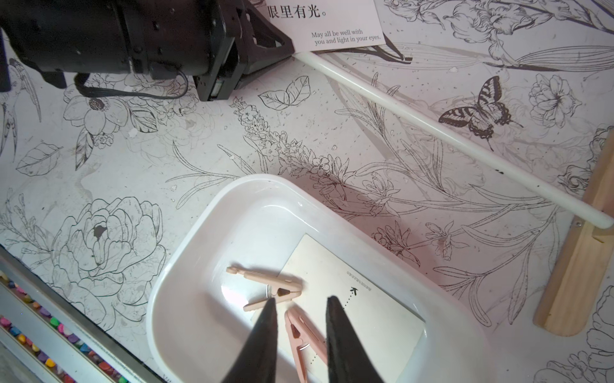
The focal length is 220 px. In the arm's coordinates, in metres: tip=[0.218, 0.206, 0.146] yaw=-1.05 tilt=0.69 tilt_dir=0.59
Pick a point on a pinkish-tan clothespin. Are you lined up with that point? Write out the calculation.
Pinkish-tan clothespin: at (286, 290)
Spot straight below the gripper: (310, 270)
Error right in the image ≈ -0.023 m
Error up in the image ≈ -0.018 m
Image right, in the arm's axes = (cos(yaw), sin(yaw)) = (cos(-1.05), sin(-1.05)) = (0.498, -0.867)
Image up, in the arm's axes = (-sin(yaw), cos(yaw)) = (0.867, 0.498)
Move = error right × image right + error up × image up = -0.023 × (0.498, -0.867) + (-0.018) × (0.867, 0.498) = (-0.027, 0.011) m
New position = tip + move = (0.218, 0.206) + (-0.027, 0.011) = (0.191, 0.217) m
Length of the move = √((-0.027)² + 0.011²) = 0.029 m
Lined up (within 0.02 m)? 0.029 ≥ 0.02, so no
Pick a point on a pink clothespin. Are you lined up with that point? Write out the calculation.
Pink clothespin: at (303, 335)
Spot straight below the gripper: (310, 270)
Error right in the image ≈ -0.005 m
Error up in the image ≈ -0.053 m
Image right, in the arm's axes = (cos(yaw), sin(yaw)) = (cos(-1.05), sin(-1.05)) = (0.498, -0.867)
Image up, in the arm's axes = (-sin(yaw), cos(yaw)) = (0.867, 0.498)
Move = error right × image right + error up × image up = -0.005 × (0.498, -0.867) + (-0.053) × (0.867, 0.498) = (-0.048, -0.022) m
New position = tip + move = (0.218, 0.206) + (-0.048, -0.022) = (0.170, 0.184) m
Length of the move = √((-0.048)² + (-0.022)²) = 0.053 m
Lined up (within 0.02 m)? 0.053 ≥ 0.02, so no
